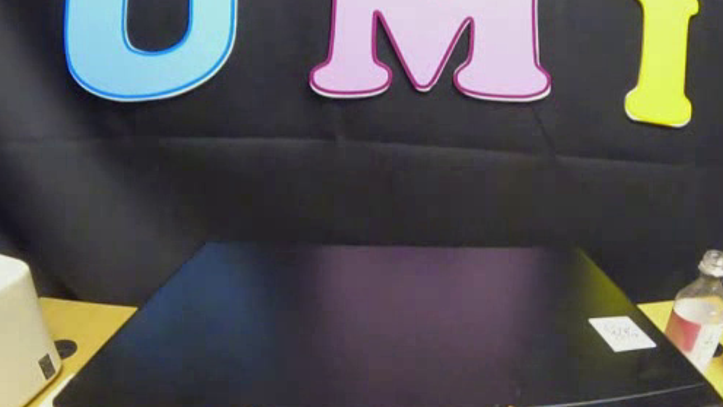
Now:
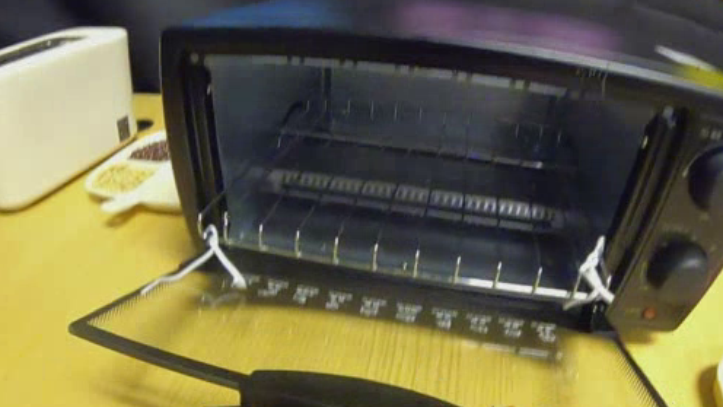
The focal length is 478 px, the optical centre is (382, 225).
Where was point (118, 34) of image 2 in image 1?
[20, 270]
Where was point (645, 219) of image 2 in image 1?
out of view
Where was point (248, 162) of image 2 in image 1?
out of view
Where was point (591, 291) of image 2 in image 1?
out of view
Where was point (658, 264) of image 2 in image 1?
out of view
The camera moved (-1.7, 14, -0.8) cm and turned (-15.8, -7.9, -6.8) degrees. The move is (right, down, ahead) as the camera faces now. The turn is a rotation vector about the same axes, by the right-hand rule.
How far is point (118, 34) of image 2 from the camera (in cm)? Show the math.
Match in image 1: (20, 270)
Lens distortion: too large to triangulate
Depth by eye: about 42.6 cm
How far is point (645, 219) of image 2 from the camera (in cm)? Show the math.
Match in image 1: out of view, so can't triangulate
Depth by eye: about 23.4 cm
